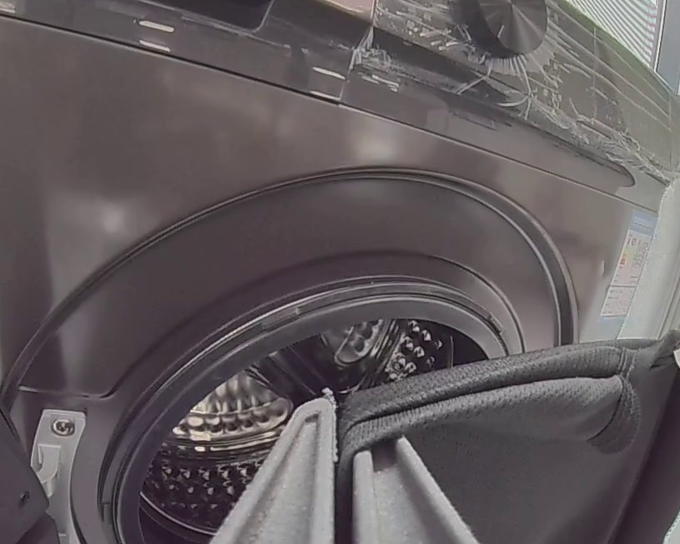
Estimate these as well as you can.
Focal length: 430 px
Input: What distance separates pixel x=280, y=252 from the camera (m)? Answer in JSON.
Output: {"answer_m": 0.219}
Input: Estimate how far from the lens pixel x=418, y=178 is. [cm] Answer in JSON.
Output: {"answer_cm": 22.9}
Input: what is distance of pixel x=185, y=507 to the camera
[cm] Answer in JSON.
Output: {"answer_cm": 37.8}
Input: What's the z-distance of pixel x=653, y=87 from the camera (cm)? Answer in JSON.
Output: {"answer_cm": 30.9}
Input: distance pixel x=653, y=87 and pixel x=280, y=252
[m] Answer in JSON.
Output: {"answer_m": 0.356}
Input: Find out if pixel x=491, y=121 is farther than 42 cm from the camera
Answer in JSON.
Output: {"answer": false}
